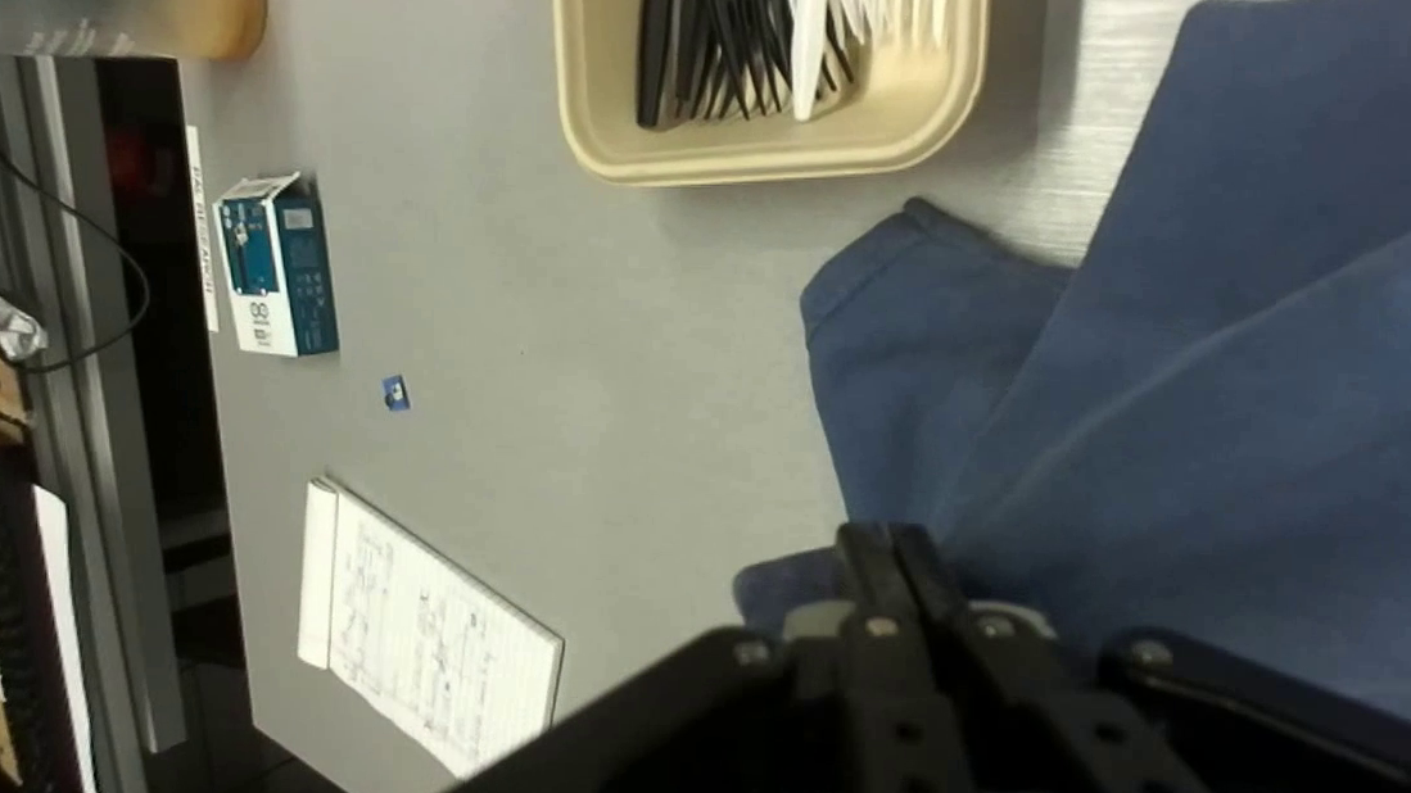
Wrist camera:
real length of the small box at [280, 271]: 9.7 cm
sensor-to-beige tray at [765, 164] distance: 28.4 cm
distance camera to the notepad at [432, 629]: 53.1 cm
